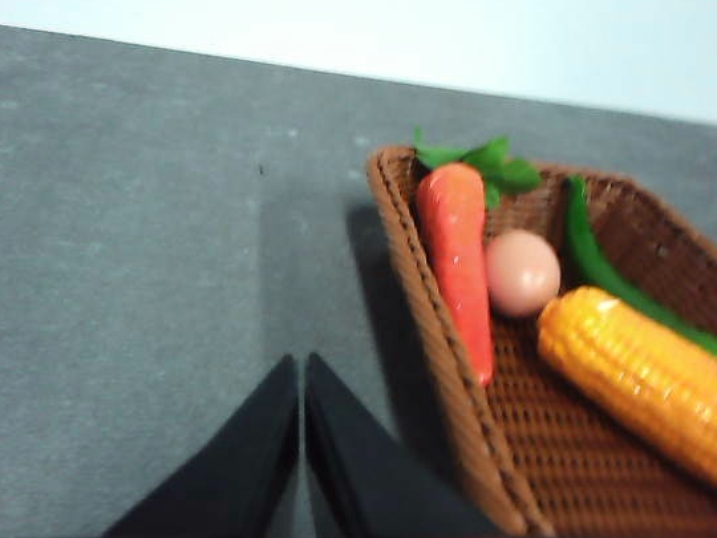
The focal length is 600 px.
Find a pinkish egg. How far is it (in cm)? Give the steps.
Pixel: (523, 267)
Edge pixels: (488, 276), (559, 269)
Size in the image = sqrt((559 - 488)^2 + (276 - 269)^2) = 71 px
Real size ≈ 4.0 cm
Depth = focal length * real size / size in the image = 600 * 4.0 / 71 = 33.8 cm
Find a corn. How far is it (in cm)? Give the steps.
Pixel: (641, 371)
Edge pixels: (615, 417), (674, 334)
Size in the image = sqrt((674 - 615)^2 + (417 - 334)^2) = 102 px
Real size ≈ 4.6 cm
Depth = focal length * real size / size in the image = 600 * 4.6 / 102 = 27.1 cm
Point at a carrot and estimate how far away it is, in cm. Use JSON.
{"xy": [449, 197], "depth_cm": 34.5}
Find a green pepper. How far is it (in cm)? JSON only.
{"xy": [594, 267], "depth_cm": 35.7}
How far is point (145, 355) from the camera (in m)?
0.29
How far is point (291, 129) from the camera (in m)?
0.56
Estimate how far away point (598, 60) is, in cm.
73.3
